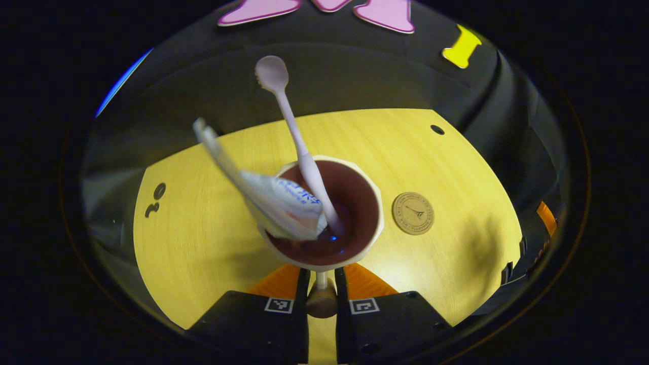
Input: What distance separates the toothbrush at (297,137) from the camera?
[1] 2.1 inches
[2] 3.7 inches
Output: 2
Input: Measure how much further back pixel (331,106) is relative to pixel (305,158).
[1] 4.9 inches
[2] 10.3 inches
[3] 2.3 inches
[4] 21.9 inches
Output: 2
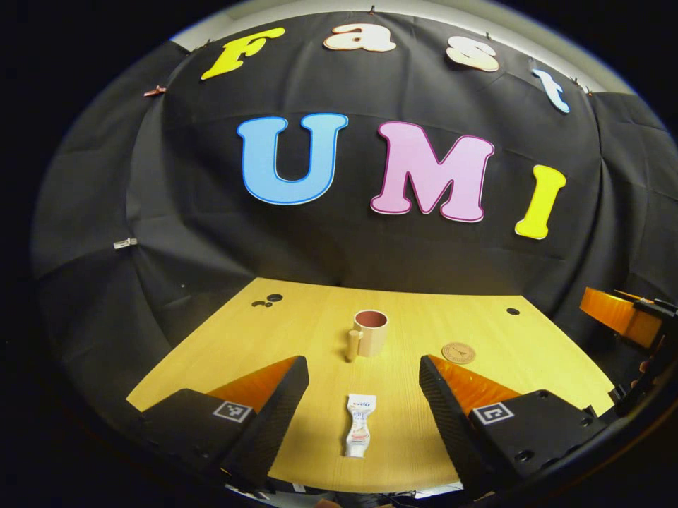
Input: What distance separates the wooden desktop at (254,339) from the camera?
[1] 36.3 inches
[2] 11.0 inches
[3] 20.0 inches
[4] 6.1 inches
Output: 3
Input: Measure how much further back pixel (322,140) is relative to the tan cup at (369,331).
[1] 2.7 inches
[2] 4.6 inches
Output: 2
